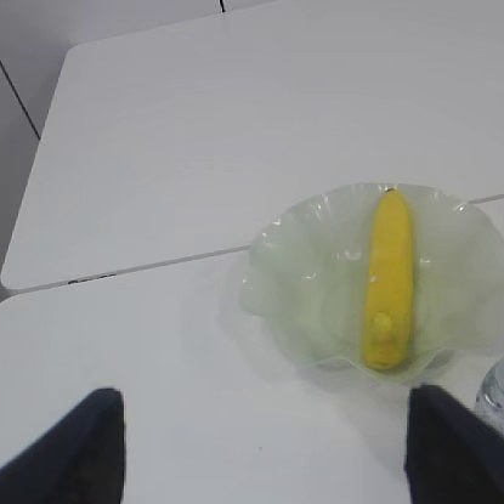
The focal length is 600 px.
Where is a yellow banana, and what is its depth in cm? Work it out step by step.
Location: (391, 278)
Edges: (368, 279), (412, 279)
Size in pixels = 412 - 368 = 44 px
Actual size ≈ 3.5 cm
Distance from the camera = focal length × actual size / size in pixels = 600 × 3.5 / 44 = 47.7 cm
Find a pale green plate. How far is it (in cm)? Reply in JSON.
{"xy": [305, 282], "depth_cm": 54.0}
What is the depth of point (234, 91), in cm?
83.0
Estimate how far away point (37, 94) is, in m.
1.095
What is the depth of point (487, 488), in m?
0.083
